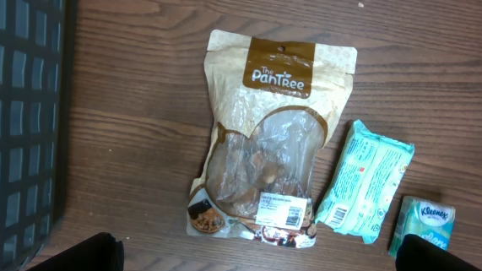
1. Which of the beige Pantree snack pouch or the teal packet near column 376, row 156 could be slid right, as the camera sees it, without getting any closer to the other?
The teal packet.
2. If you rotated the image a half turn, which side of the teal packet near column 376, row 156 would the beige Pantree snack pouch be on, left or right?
Right.
